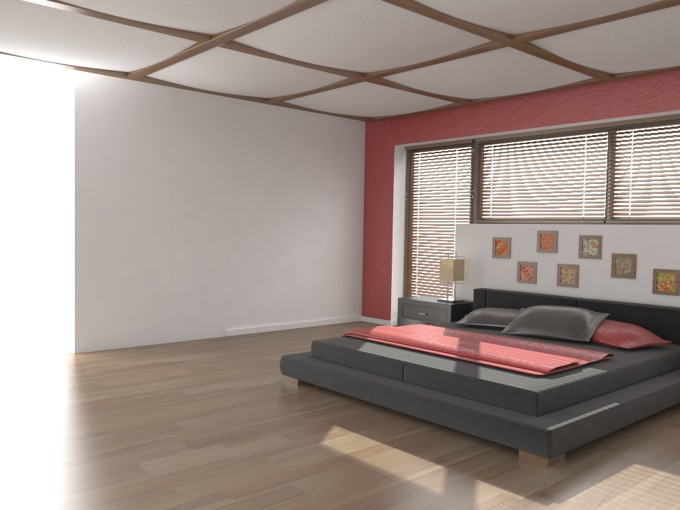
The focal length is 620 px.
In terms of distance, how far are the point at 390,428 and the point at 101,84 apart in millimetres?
3954

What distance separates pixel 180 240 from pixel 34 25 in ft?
8.29

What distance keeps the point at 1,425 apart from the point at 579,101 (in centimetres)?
502

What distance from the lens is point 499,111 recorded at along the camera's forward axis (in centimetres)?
609

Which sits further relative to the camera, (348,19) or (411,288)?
(411,288)

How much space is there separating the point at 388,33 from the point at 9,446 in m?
3.13

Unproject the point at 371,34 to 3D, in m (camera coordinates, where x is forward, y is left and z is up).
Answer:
(3.86, -0.19, 1.37)

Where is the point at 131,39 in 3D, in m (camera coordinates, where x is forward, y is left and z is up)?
(4.13, 1.38, 1.43)

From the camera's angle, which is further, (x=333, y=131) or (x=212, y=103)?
(x=333, y=131)

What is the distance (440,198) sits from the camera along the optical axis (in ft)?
22.9

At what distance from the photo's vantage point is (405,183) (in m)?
7.32

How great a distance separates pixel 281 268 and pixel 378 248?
126 cm

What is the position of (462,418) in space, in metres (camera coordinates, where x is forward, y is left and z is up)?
(3.29, -0.65, -0.87)

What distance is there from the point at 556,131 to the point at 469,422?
3.53 m

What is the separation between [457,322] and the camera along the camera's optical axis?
17.3 feet

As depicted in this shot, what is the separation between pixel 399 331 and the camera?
4.66 metres

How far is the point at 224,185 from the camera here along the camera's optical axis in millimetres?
6307

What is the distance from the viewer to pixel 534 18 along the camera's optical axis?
3551 millimetres

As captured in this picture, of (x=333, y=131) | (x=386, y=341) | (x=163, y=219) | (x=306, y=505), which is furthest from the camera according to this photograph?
(x=333, y=131)

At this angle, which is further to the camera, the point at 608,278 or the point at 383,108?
the point at 383,108

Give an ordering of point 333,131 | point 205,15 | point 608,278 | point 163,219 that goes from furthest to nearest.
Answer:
point 333,131
point 163,219
point 608,278
point 205,15

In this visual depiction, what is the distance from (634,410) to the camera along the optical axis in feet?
11.4

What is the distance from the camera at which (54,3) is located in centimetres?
352
